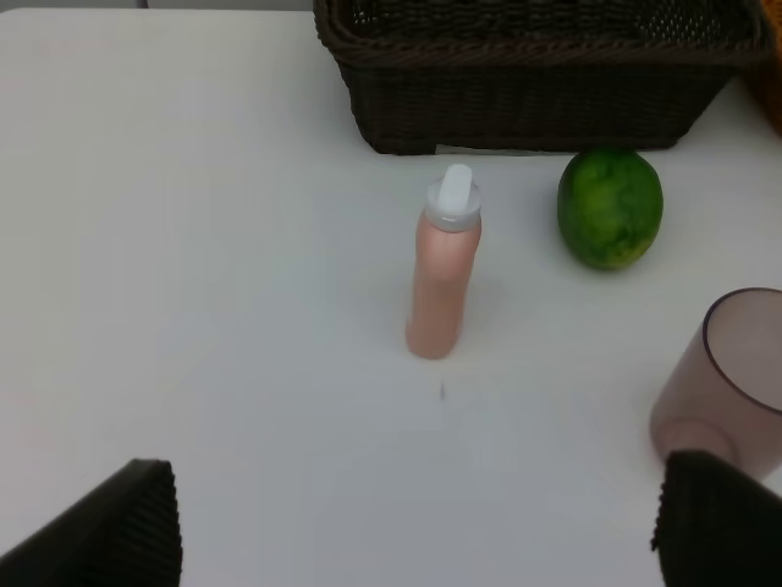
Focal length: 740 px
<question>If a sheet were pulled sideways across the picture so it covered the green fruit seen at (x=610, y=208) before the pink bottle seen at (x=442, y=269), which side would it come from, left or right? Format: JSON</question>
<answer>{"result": "right"}</answer>
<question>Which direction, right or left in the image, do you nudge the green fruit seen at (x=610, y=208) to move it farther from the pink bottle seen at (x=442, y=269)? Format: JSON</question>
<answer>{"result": "right"}</answer>
